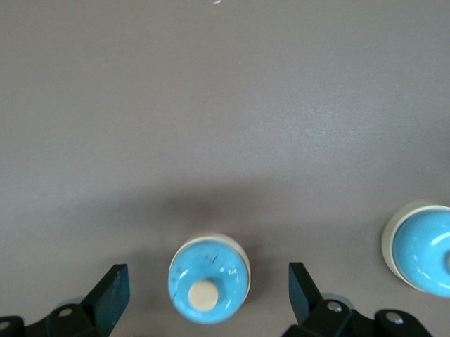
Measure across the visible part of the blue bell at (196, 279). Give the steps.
True span ≈ 5.6 cm
Endpoints: (167, 279), (249, 279)
Span in the image = 249 − 167 = 82 px
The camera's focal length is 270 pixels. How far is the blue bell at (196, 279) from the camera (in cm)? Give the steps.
Depth = focal length × true span / span in the image = 270 × 5.6 / 82 = 18.4 cm
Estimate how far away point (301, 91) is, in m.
0.212
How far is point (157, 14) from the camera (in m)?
0.221
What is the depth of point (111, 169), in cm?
22.6
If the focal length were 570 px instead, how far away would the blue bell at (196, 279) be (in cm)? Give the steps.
Depth = focal length × true span / span in the image = 570 × 5.6 / 82 = 38.9 cm
